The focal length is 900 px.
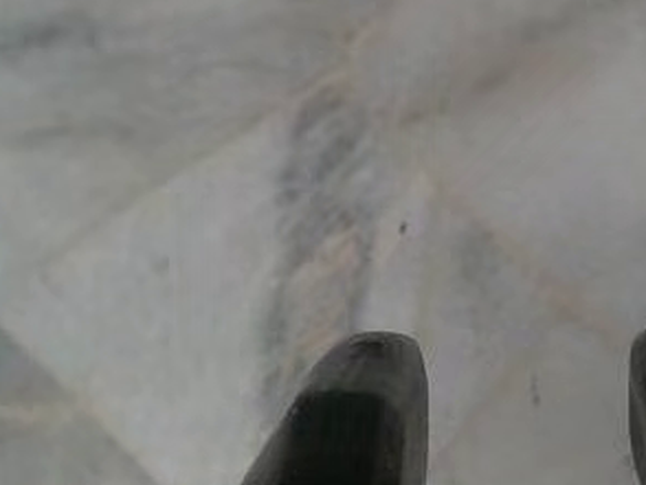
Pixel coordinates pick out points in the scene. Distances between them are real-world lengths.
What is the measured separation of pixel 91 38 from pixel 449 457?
1.452 ft

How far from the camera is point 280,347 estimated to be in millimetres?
692

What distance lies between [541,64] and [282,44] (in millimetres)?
202

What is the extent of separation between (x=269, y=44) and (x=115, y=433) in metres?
0.34

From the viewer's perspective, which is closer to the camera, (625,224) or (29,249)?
(625,224)

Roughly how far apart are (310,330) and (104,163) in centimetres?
22.0

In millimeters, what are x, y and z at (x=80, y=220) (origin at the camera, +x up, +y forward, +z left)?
(17, 756, 194)

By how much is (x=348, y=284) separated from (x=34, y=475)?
32.0 cm

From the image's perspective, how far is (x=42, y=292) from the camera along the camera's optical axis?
2.513 feet

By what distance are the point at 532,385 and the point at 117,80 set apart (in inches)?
16.16

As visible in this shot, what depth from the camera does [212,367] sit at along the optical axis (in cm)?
71.3

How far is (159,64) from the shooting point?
73.8 centimetres

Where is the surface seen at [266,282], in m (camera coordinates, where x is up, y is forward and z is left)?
(-0.031, 0.699, 0.042)

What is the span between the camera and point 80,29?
2.504 ft

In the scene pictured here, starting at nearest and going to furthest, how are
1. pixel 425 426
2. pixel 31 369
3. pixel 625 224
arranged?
pixel 425 426
pixel 625 224
pixel 31 369

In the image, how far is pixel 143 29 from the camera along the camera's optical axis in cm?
74.4

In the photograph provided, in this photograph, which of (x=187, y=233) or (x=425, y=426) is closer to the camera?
(x=425, y=426)

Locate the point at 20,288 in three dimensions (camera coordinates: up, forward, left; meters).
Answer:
(-0.039, 0.773, 0.247)

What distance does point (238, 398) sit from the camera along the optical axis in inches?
27.74

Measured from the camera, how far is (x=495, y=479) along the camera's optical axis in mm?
636

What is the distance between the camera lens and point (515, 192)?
64.3 centimetres

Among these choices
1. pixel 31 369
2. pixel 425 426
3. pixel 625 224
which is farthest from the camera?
pixel 31 369
